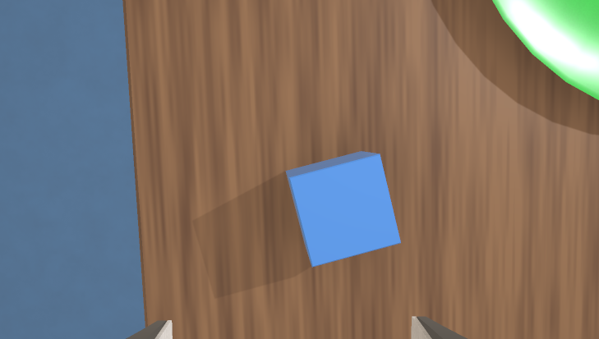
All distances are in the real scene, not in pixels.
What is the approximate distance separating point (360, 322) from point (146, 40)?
0.610ft

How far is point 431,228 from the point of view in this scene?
0.238 meters

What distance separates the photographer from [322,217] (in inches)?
7.56

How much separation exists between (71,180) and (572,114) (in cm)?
89.2

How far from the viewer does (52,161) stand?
2.899ft

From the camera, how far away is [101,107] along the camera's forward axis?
882 mm

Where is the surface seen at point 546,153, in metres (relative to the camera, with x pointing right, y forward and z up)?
(0.135, 0.240, 0.008)

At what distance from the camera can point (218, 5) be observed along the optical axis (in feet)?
0.731

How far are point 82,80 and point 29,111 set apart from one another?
0.121m

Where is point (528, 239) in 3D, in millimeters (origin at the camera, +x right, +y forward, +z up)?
(127, 242, -39)

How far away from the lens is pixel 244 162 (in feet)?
0.752

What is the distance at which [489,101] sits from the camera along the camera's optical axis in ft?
0.772

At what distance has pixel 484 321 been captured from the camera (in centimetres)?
24.4

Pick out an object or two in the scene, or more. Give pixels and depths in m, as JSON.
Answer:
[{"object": "cube", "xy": [343, 207], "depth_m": 0.192}]

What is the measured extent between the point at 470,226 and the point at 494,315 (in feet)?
0.174
